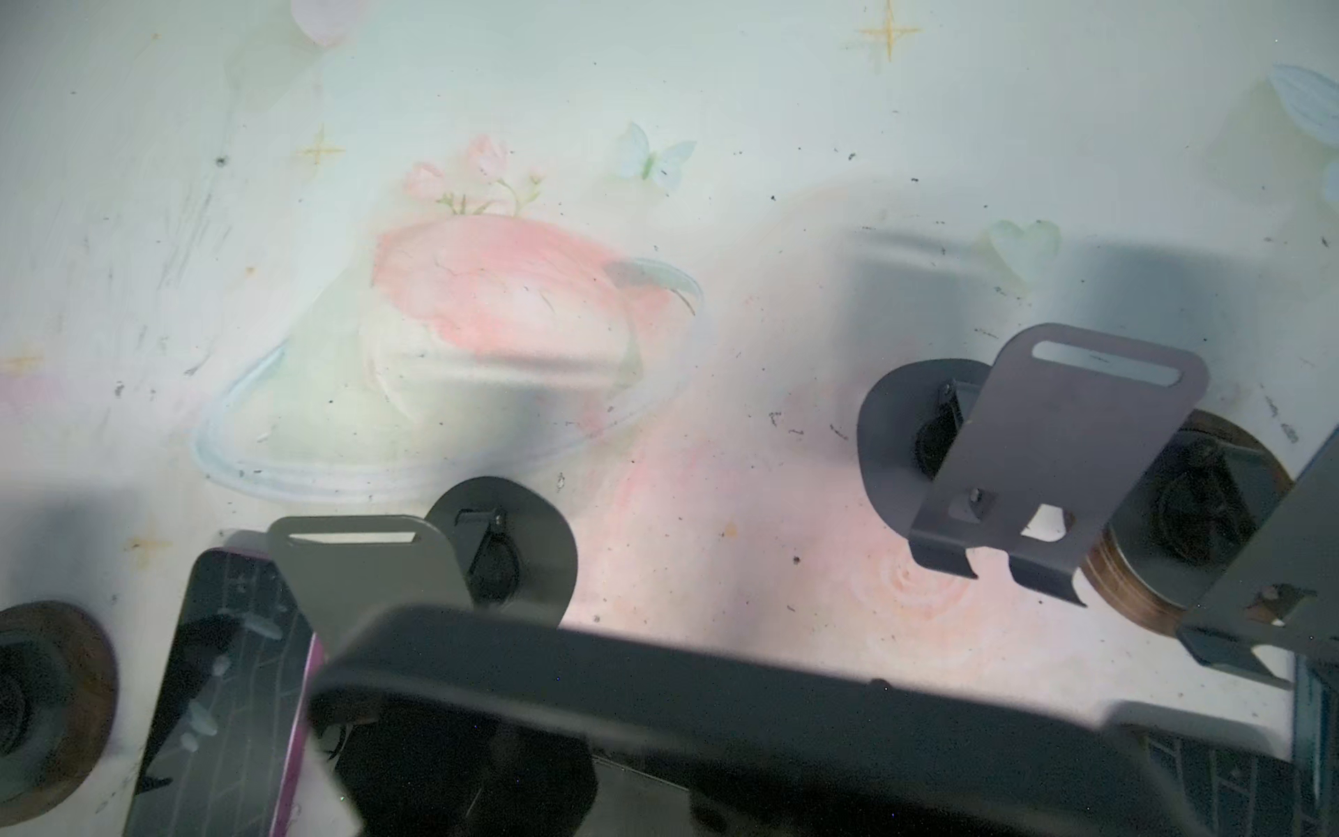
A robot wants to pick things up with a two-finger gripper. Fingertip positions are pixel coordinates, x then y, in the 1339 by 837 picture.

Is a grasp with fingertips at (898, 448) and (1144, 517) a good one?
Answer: Yes

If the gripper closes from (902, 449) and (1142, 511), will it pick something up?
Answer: Yes

